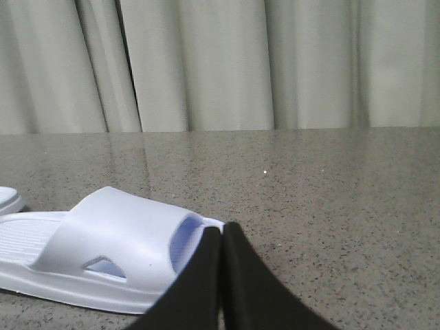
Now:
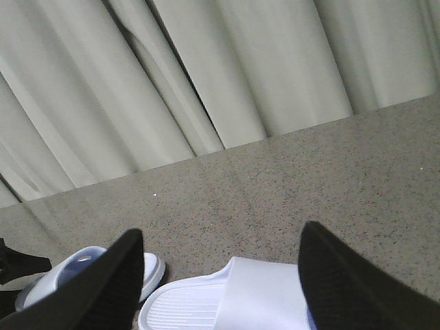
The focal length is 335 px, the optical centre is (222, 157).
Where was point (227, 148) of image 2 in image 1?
[144, 131]
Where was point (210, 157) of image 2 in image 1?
[123, 135]
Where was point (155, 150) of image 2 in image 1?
[64, 115]
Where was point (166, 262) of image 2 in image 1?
[28, 205]
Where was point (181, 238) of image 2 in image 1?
[57, 189]
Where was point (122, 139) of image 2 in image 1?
[29, 92]
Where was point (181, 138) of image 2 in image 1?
[98, 108]
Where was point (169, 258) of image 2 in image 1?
[33, 203]
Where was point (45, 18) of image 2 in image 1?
out of view
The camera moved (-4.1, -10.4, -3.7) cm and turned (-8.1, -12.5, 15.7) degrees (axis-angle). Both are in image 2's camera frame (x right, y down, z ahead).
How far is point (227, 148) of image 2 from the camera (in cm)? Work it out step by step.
In image 1: (144, 131)
Lens distortion: small
Corrected for the turn = (144, 131) rotated by (8.1, 12.5, -15.7) degrees = (207, 97)
Parallax in y = 97 − 148 = -51 px
Pixels from centre = 97 − 157 = -60 px
Depth = (focal length × move down − pixels from centre × move ahead) / parallax = (335 × (-10.4) − (-60) × (-3.7)) / (-51) = (-3484 − 222) / (-51) = -3706 / (-51) = 72.7 cm
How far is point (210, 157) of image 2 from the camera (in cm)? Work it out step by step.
In image 1: (123, 135)
Lens distortion: small
Corrected for the turn = (123, 135) rotated by (8.1, 12.5, -15.7) degrees = (189, 106)
Parallax in y = 106 − 157 = -51 px
Pixels from centre = 106 − 157 = -51 px
Depth = (focal length × move down − pixels from centre × move ahead) / parallax = (335 × (-10.4) − (-51) × (-3.7)) / (-51) = (-3484 − 188.7) / (-51) = -3672.7 / (-51) = 72.0 cm
